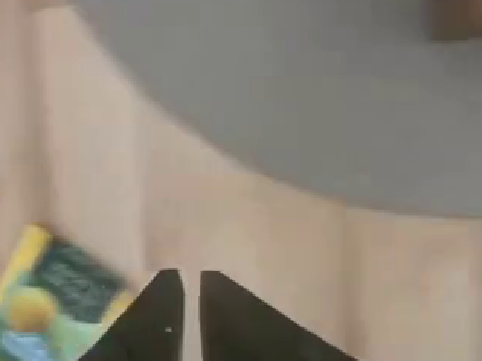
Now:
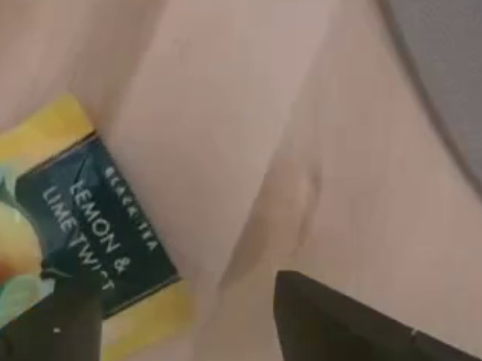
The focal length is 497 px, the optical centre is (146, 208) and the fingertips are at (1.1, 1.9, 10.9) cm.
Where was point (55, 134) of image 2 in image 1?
[35, 246]
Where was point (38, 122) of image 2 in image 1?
[25, 243]
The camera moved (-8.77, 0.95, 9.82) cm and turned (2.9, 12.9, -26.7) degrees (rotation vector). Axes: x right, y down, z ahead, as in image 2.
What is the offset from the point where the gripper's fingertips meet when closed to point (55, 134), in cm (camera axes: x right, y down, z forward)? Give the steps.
Same point in image 1: (35, 246)
Lens distortion: small
With the camera's turn undone = (35, 246) rotated by (-2.9, -12.9, 26.7) degrees = (-99, 189)
Shift in x = -99 − 55 = -154 px
Pixels from centre = -99 − 146 = -245 px
Depth = (focal length × move right − pixels from centre × move ahead) / shift = (497 × (-8.77) − (-245) × 9.82) / (-154) = (-4358.69 − (-2405.9)) / (-154) = -1952.79 / (-154) = 12.7 cm
Right of the camera = (x − centre x) × depth / focal length = (55 − 146) × 12.7 / 497 = -2.3 cm
Down from the camera = (y − centre y) × depth / focal length = (134 − 208) × 12.7 / 497 = -1.9 cm
From the fingertips = (right, down, depth) − fingertips = (-2.3, -1.9, 12.7) − (1.1, 1.9, 10.9) = (-3.4, -3.8, 1.8) cm
Between the fingers? no
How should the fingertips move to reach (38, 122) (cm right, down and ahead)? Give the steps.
Same point in image 1: (25, 243)
Lens distortion: small
With the camera's turn undone = (25, 243) rotated by (-2.9, -12.9, 26.7) degrees = (-108, 181)
Shift in x = -108 − 38 = -146 px
Pixels from centre = -108 − 146 = -254 px
Depth = (focal length × move right − pixels from centre × move ahead) / shift = (497 × (-8.77) − (-254) × 9.82) / (-146) = (-4358.69 − (-2494.28)) / (-146) = -1864.41 / (-146) = 12.8 cm
Right of the camera = (x − centre x) × depth / focal length = (38 − 146) × 12.8 / 497 = -2.8 cm
Down from the camera = (y − centre y) × depth / focal length = (122 − 208) × 12.8 / 497 = -2.2 cm
From the fingertips = (right, down, depth) − fingertips = (-2.8, -2.2, 12.8) − (1.1, 1.9, 10.9) = (-3.9, -4.1, 1.9) cm
Between the fingers? no
